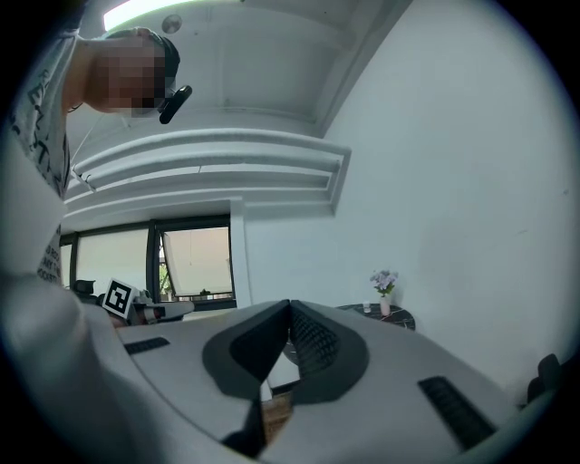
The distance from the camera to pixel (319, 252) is 1.30 m.
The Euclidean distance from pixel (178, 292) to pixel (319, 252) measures 1.70 m.
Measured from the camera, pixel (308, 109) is 1.77 m away.
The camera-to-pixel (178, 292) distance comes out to 1.26 m.
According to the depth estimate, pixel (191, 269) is 1.31 m from the camera.
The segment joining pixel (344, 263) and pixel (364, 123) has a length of 1.32 m.
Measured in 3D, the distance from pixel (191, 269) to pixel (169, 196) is 0.82 m.
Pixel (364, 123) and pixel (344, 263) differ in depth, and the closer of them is pixel (364, 123).
